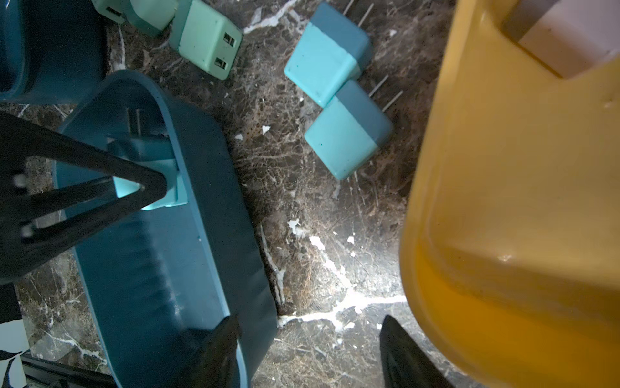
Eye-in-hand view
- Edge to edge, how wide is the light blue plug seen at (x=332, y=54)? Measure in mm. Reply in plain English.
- The width of the light blue plug seen at (x=332, y=54) is 43 mm.
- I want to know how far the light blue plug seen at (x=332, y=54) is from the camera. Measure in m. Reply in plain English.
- The camera is separated from the light blue plug seen at (x=332, y=54) by 0.134 m.
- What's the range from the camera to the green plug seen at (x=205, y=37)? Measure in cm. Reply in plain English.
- In this image, the depth of the green plug seen at (x=205, y=37) is roughly 16.8 cm.
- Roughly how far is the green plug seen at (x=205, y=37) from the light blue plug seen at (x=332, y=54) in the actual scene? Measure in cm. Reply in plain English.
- The actual distance between the green plug seen at (x=205, y=37) and the light blue plug seen at (x=332, y=54) is close to 10.6 cm.
